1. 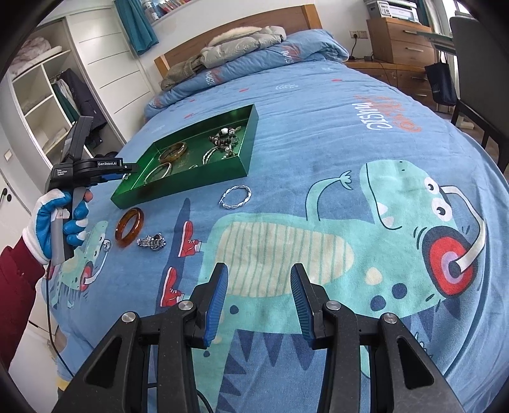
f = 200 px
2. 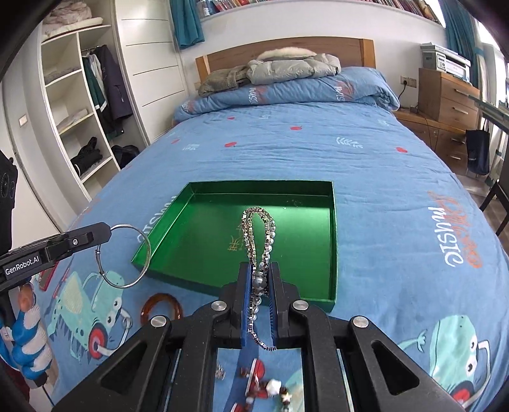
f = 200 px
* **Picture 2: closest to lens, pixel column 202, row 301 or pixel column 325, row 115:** pixel column 202, row 301
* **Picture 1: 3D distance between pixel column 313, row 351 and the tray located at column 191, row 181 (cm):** 26.3
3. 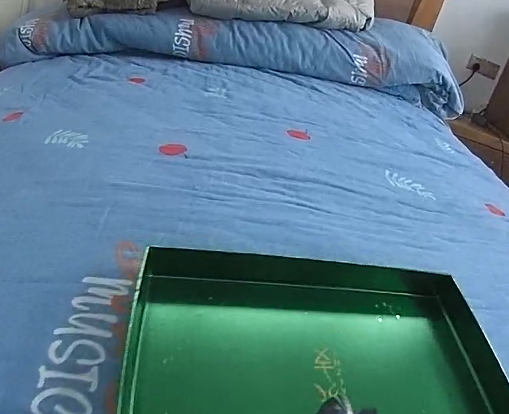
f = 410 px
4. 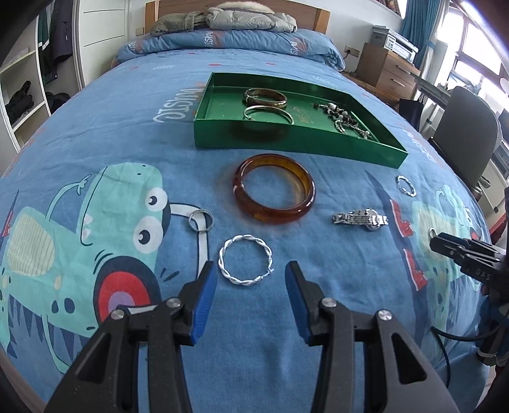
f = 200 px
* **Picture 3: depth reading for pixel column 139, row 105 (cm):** 77.2
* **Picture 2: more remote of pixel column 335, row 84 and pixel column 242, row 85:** pixel column 242, row 85
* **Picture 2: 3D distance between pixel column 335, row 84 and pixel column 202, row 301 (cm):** 127.5
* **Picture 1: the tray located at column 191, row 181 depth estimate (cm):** 27.7
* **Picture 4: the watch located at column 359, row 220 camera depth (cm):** 16.3
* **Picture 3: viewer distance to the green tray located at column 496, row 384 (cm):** 27.4
